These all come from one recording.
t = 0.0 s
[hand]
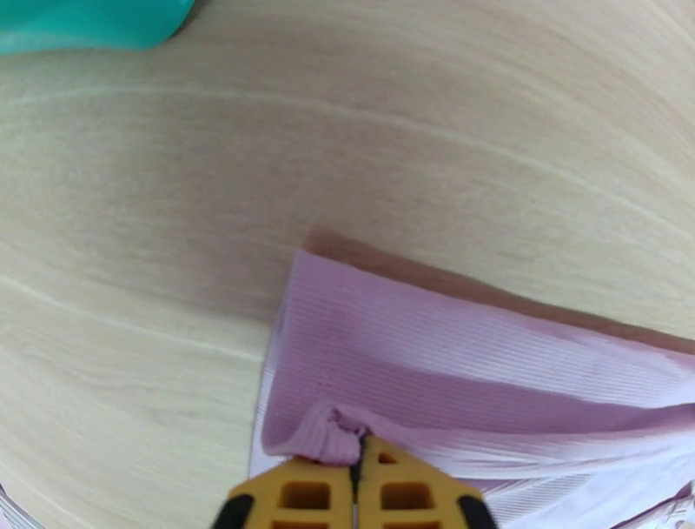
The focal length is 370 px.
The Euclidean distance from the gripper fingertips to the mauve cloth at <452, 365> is 0.048 meters.
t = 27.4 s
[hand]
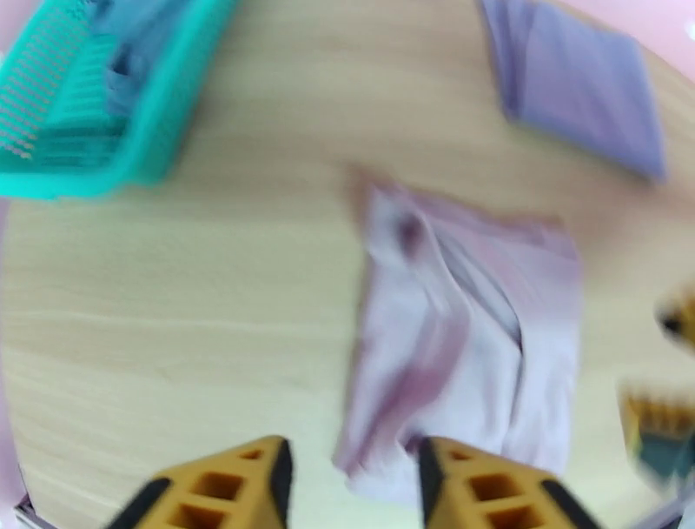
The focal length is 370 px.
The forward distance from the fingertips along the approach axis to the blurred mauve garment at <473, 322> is 0.156 meters.
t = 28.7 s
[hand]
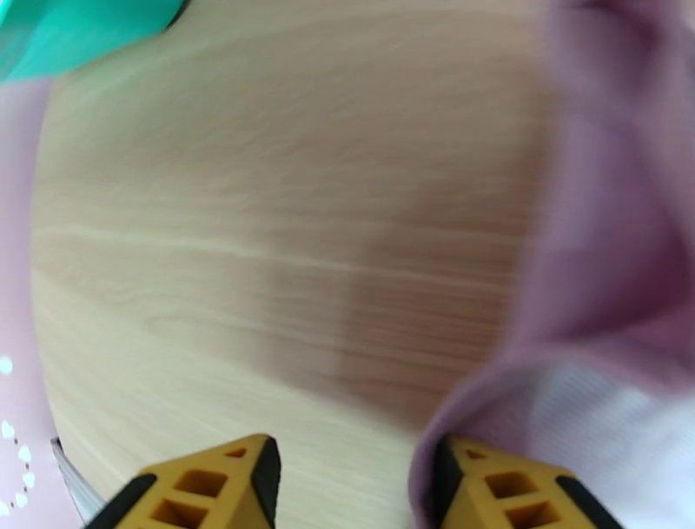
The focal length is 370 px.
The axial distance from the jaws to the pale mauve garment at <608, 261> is 0.015 meters.
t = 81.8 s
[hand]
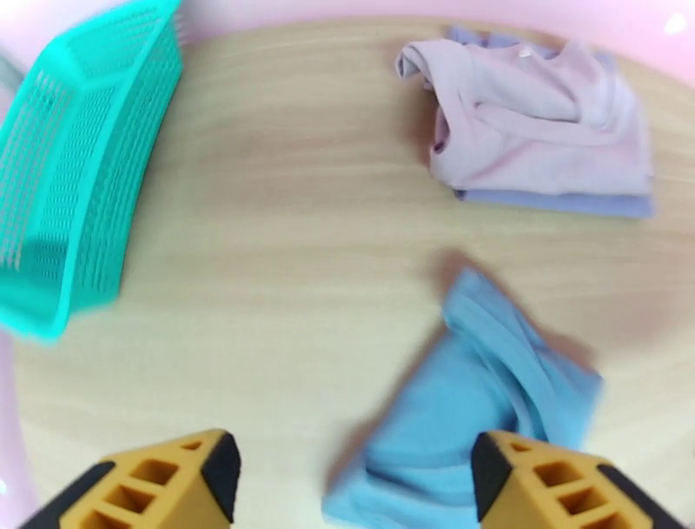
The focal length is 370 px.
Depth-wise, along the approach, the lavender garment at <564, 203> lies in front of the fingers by 0.210 meters.
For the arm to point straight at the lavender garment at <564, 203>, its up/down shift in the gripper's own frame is 0.013 meters up.
